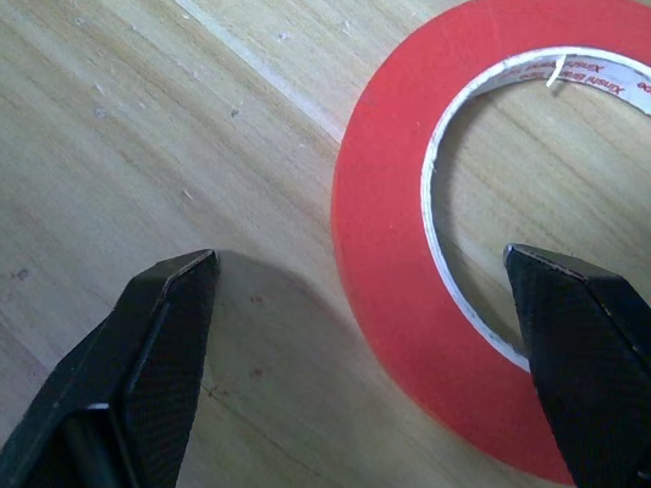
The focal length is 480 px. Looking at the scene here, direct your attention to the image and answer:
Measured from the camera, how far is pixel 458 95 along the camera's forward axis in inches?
4.38

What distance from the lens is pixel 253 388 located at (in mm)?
99

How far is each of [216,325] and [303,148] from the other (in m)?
0.044

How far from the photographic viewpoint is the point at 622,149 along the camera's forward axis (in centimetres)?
11.9

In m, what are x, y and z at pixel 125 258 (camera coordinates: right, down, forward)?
(-0.042, 0.003, 0.100)

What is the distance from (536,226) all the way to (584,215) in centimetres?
1.3

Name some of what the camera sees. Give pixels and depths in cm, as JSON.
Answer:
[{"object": "red tape", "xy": [419, 260], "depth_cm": 10.1}]

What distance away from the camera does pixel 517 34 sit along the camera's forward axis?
0.116 metres

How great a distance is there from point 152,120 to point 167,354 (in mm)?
60

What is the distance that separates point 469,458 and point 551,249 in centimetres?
5.0

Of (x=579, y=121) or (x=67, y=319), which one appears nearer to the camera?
(x=67, y=319)

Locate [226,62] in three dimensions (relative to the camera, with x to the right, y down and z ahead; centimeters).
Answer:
(-2.4, -4.3, 11.3)

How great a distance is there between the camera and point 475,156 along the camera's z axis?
11.4cm

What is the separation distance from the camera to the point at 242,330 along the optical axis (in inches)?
3.98

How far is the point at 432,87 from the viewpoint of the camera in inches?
4.34

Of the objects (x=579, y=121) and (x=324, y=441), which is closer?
(x=324, y=441)

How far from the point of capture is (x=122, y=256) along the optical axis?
100 mm
